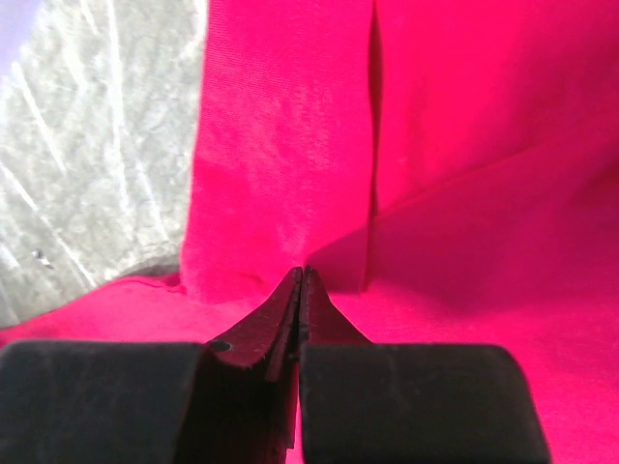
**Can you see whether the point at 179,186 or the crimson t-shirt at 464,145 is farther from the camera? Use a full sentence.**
Checking the point at 179,186 against the crimson t-shirt at 464,145, the farther from the camera turns out to be the point at 179,186.

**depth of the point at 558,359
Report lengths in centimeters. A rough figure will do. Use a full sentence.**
The point at 558,359 lies at roughly 12 centimeters from the camera.

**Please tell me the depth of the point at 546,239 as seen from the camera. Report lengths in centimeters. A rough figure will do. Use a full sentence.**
In camera coordinates, the point at 546,239 has a depth of 11 centimeters.

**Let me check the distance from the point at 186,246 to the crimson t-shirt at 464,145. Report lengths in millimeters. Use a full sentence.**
The crimson t-shirt at 464,145 lies at a distance from the point at 186,246 of about 119 millimeters.

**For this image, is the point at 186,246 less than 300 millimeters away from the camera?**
Yes

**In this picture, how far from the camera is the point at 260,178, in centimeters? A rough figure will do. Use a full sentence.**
The point at 260,178 appears at a camera distance of 15 centimeters.

